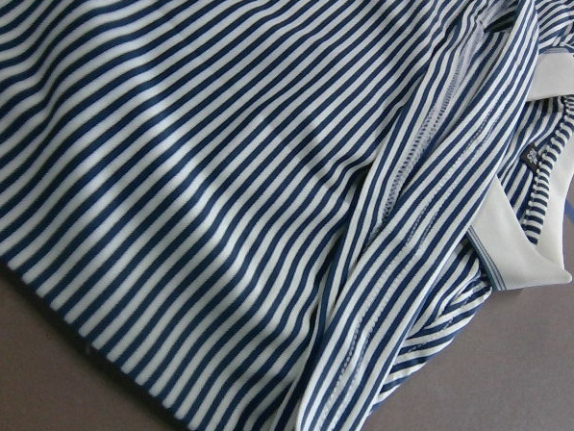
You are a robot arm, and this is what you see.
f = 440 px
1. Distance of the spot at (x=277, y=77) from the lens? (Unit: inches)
8 in
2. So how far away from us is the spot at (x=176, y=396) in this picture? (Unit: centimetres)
16 cm
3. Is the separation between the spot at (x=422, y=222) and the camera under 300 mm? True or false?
true
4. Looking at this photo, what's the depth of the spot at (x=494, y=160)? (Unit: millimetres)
241 mm
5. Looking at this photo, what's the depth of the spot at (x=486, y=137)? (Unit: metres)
0.24 m
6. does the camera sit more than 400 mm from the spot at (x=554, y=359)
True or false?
false
